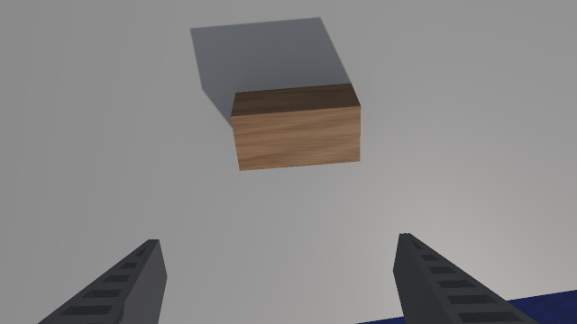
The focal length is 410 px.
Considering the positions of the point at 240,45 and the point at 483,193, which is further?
the point at 483,193

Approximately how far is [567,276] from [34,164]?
0.991 ft

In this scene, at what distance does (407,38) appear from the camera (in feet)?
0.56

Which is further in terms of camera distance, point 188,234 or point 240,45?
point 188,234

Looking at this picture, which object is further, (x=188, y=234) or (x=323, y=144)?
(x=188, y=234)

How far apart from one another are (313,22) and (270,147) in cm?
5.3

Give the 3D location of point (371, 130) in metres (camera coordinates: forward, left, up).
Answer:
(0.192, -0.039, 0.014)

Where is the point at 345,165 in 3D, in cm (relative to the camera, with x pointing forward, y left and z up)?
(20.2, -2.8, -0.2)

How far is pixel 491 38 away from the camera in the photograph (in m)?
0.17

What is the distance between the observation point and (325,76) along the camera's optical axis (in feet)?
0.58

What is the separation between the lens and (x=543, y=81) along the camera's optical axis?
181 millimetres

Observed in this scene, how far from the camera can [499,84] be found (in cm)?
18.1

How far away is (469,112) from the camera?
7.42 inches

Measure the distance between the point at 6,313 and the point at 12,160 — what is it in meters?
0.12

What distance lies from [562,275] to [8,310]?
337 mm

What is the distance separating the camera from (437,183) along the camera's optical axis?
0.21m

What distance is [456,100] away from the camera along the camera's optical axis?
18.5 centimetres
